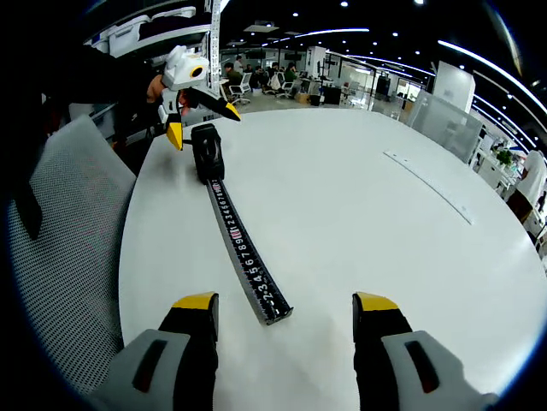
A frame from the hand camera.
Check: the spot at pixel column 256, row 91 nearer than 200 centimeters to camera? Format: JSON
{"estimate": false}
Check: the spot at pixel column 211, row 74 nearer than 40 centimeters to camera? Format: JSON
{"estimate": false}
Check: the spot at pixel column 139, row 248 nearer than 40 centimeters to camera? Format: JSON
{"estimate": true}
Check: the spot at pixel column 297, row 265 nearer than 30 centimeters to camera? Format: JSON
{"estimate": true}
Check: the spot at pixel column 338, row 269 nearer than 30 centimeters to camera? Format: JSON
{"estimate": true}
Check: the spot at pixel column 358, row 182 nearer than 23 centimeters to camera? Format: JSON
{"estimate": false}
